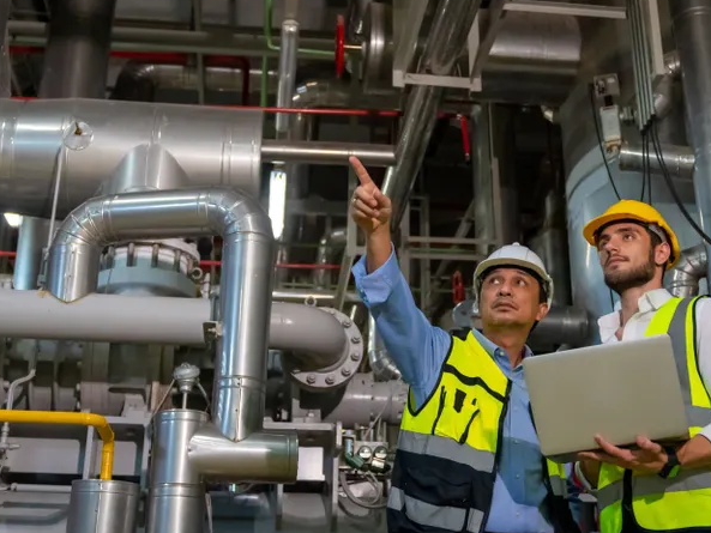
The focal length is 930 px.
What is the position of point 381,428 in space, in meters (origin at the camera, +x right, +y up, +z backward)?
(0.11, -0.69, -3.91)

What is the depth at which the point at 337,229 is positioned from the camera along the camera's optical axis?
7.97 m

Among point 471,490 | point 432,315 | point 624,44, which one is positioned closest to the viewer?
point 471,490

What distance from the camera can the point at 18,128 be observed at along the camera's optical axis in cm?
402

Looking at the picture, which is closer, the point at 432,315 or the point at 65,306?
the point at 65,306

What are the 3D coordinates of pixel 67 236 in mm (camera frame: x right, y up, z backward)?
(-1069, 110, -3486)

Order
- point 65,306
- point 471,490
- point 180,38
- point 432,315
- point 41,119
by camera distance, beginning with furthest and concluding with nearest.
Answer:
1. point 432,315
2. point 180,38
3. point 41,119
4. point 65,306
5. point 471,490

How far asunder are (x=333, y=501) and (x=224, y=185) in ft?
4.62

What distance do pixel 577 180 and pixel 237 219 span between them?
2.54m

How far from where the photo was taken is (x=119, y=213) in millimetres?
3554

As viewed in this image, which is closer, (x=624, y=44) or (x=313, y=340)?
(x=313, y=340)

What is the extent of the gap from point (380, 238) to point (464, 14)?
2151 mm

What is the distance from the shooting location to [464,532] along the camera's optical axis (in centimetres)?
212

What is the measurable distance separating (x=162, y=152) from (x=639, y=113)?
221 centimetres

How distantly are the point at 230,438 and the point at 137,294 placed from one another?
920 millimetres

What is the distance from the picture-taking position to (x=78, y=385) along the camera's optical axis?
12.1 ft

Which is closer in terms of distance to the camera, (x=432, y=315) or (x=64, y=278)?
(x=64, y=278)

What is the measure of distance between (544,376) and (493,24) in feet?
8.87

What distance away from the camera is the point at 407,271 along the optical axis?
618 centimetres

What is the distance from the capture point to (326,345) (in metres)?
3.61

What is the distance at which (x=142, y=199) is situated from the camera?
11.7 ft

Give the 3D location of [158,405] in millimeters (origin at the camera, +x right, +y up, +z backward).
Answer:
(-770, -547, -3648)

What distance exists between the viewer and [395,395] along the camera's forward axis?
12.7ft
